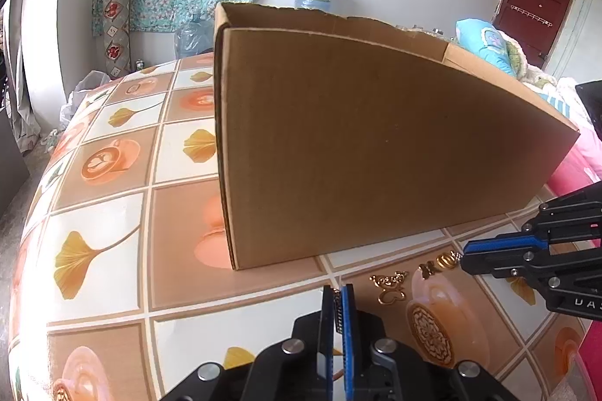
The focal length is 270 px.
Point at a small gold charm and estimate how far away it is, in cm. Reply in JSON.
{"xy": [389, 283], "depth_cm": 14.9}
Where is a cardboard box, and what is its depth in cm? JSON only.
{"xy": [358, 130], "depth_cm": 8.9}
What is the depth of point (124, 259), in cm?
11.8
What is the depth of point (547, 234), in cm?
13.4
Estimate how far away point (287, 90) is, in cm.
6.8
